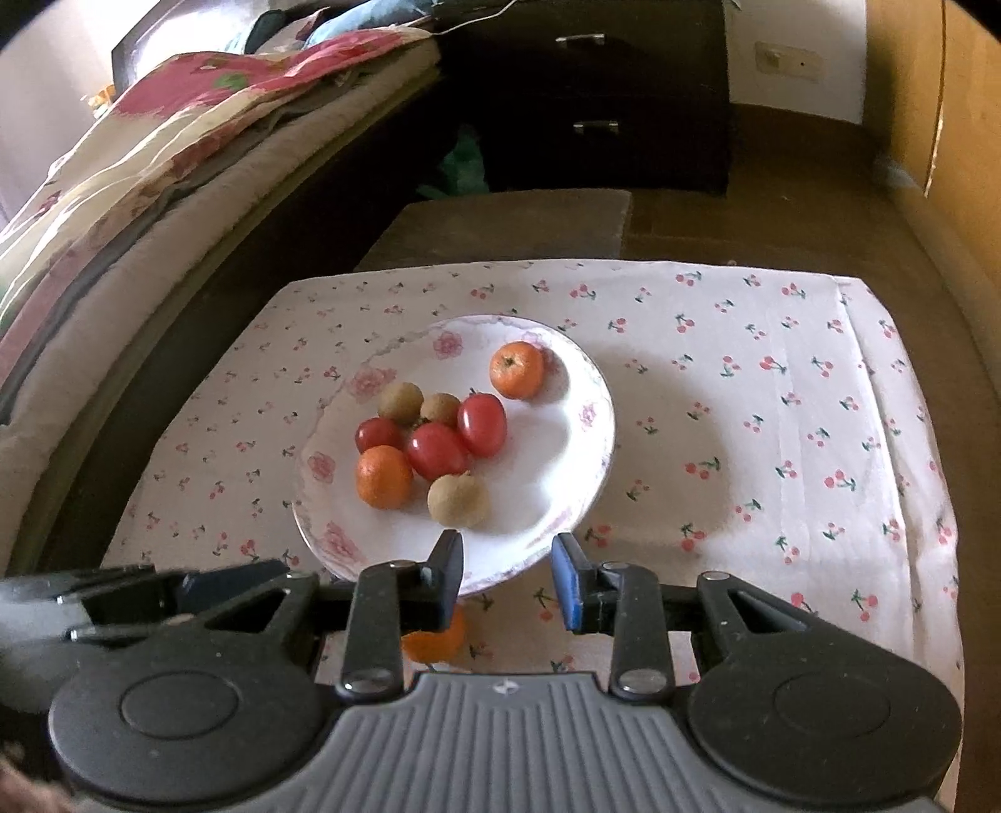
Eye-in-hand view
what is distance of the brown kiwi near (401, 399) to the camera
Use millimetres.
279 millimetres
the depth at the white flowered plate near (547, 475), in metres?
0.25 metres
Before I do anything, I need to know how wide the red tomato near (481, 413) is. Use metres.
0.03 metres
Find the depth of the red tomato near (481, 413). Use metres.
0.25 metres
